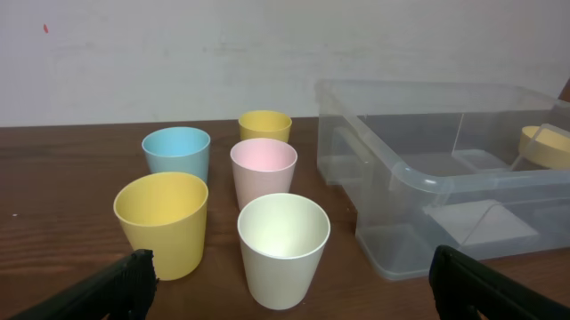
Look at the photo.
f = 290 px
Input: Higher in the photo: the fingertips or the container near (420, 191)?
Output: In the photo, the container near (420, 191) appears higher than the fingertips.
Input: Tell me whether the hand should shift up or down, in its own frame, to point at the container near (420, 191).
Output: In the gripper's own frame, the vertical direction toward the container near (420, 191) is down.
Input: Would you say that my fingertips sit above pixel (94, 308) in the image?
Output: Yes.
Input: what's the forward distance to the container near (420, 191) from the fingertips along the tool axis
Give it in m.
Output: Only counting the approach direction, the container near (420, 191) is forward of the fingertip plane by 0.122 m.
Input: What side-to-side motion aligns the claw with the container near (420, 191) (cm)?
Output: I need to move sideways to line up with the container near (420, 191), and the move is 10.6 cm right.
